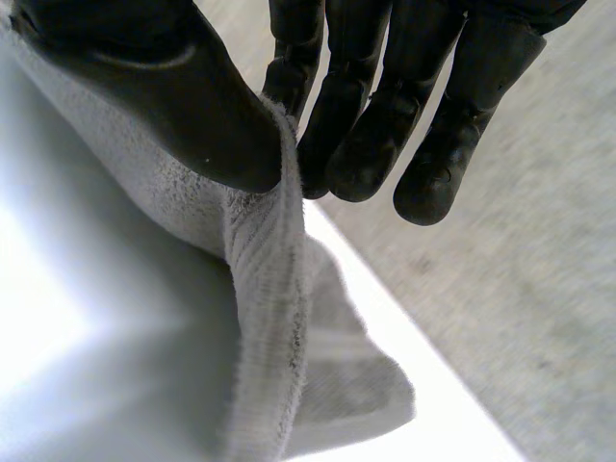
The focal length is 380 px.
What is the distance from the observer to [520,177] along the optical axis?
1.710 ft

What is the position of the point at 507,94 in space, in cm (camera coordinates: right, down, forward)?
(28.7, -18.8, 53.1)

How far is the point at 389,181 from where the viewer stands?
24.09 inches

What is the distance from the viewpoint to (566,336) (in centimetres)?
49.2

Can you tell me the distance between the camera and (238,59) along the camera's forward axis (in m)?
0.77

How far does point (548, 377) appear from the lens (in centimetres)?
50.1

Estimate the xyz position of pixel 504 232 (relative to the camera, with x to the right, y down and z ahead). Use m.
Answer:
(0.281, 0.006, 0.529)

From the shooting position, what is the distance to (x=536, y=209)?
0.51 meters

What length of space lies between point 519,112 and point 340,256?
0.33 meters

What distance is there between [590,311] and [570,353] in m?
0.06

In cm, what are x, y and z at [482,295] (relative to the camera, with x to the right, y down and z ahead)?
(25.5, 9.8, 54.2)

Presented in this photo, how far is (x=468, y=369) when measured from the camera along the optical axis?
54.9cm

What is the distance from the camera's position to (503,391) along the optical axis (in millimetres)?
526

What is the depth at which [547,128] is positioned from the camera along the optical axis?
0.51 meters

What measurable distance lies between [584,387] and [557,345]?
5.7 cm

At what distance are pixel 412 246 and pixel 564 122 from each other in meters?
0.26

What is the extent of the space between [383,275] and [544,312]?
0.739 feet

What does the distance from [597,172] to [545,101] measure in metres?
0.12
